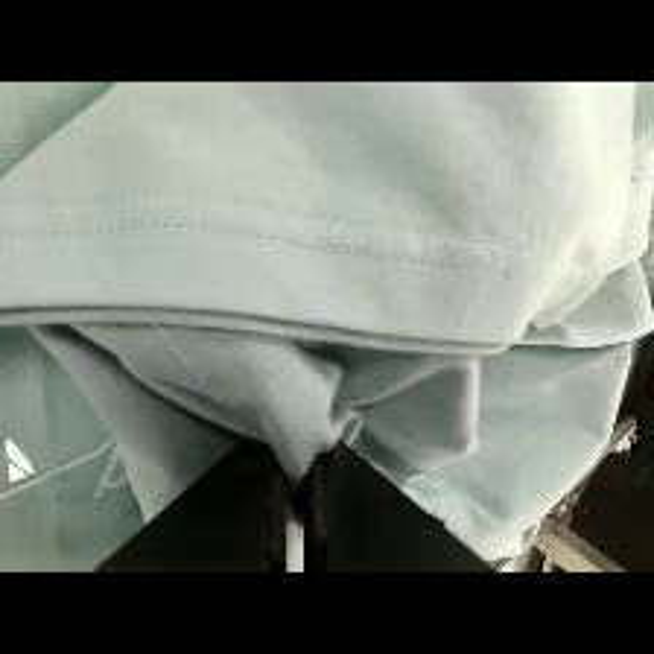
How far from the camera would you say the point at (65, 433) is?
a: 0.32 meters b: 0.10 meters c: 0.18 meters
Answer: c
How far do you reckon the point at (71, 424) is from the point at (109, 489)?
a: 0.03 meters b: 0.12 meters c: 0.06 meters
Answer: a
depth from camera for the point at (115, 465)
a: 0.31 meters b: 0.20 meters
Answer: b
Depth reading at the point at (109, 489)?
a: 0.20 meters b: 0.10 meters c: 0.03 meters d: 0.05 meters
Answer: a
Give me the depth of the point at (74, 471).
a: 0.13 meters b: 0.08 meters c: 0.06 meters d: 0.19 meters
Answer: d
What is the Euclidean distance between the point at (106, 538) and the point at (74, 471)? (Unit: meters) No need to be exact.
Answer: 0.03 meters.
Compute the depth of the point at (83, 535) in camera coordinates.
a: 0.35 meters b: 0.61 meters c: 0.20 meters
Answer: c
